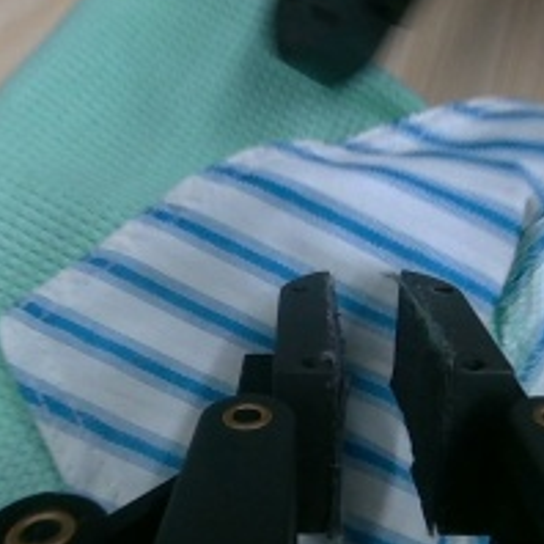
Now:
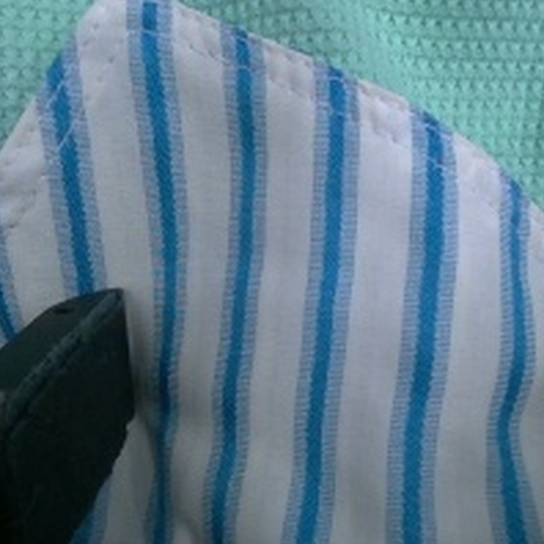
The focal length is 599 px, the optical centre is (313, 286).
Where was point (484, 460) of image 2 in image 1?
hidden
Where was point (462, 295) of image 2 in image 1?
hidden
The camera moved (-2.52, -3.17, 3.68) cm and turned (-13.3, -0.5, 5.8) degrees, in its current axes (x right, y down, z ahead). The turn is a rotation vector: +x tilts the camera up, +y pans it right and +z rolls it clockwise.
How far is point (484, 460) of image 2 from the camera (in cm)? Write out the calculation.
In image 1: hidden, so can't triangulate
Depth by eye ≈ 8.8 cm
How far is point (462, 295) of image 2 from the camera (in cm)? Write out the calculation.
In image 1: hidden, so can't triangulate
Depth by eye ≈ 8.7 cm
